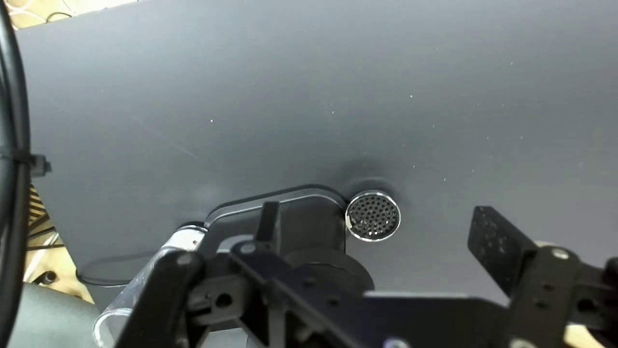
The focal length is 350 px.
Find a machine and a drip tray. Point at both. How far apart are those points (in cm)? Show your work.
Machine: at (311, 220), depth ≈ 54.2 cm
Drip tray: at (373, 216), depth ≈ 58.0 cm
Offset across the image ≈ 10.1 cm
Depth offset = 58.0 - 54.2 = 3.8 cm
Straight-line distance = √(offset across the image² + depth offset²) = √(10.1² + 3.8²) = 10.8 cm
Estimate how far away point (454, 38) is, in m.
0.504
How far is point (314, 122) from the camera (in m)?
0.566
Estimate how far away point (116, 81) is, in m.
0.568
